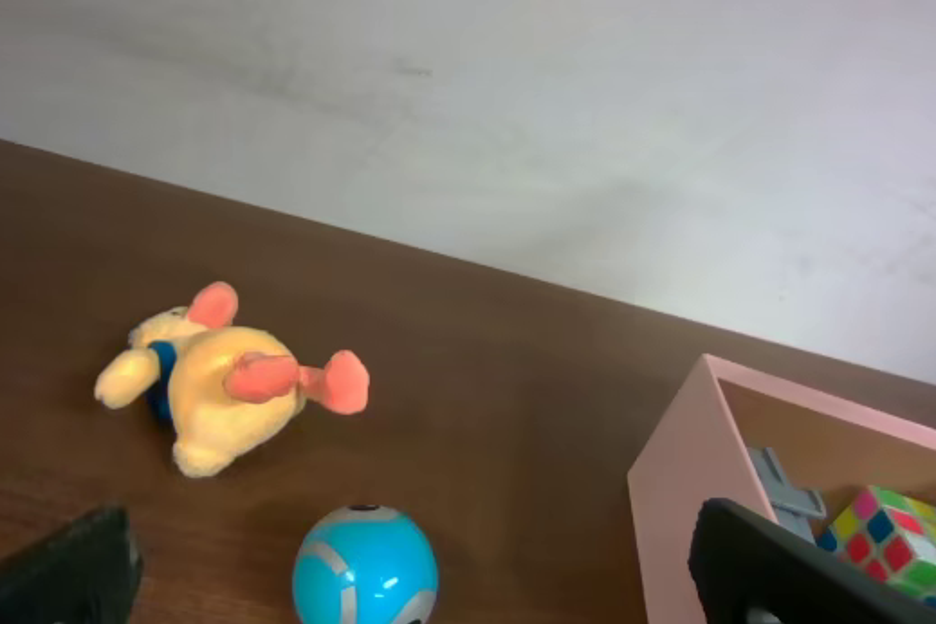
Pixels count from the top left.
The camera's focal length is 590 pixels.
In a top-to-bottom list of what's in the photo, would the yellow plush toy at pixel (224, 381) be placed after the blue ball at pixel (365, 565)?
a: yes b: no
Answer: b
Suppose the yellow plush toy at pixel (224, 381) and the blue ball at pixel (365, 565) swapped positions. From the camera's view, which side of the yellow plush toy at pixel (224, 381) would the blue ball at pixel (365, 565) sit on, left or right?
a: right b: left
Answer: b
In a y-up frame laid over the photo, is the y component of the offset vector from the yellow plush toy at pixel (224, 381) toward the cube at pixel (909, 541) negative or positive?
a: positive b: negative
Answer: b
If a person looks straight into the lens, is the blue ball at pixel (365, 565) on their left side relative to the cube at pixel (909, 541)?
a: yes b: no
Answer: b
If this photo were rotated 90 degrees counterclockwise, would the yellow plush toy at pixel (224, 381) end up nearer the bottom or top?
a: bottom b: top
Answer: a
